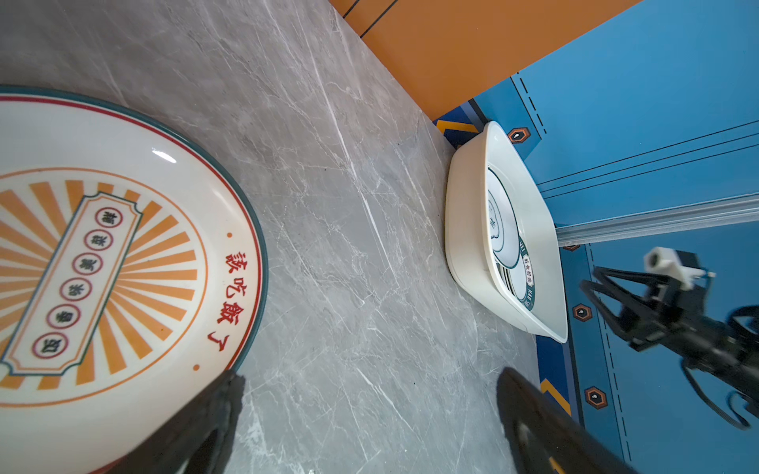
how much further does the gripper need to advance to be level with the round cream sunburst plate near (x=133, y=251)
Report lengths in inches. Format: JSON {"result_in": 3.7}
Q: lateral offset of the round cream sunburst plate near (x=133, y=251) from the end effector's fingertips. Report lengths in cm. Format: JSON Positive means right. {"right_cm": -15.5}
